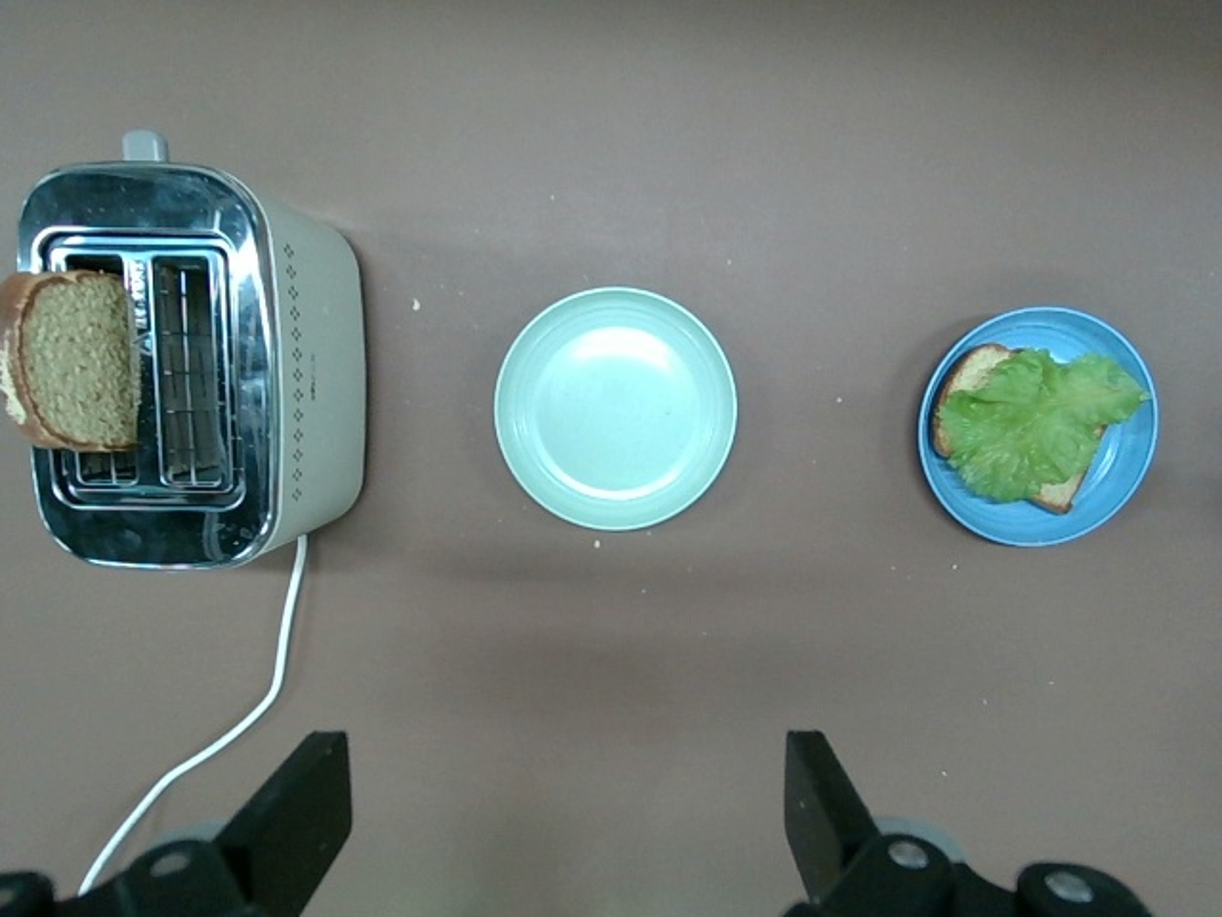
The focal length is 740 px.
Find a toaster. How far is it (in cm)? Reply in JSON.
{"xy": [243, 287], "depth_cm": 44.3}
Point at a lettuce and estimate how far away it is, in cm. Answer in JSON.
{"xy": [1024, 430], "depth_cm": 59.5}
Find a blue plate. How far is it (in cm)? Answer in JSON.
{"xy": [1066, 333], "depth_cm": 61.0}
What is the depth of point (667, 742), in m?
0.67
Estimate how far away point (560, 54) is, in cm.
59.6
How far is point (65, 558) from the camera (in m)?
0.65
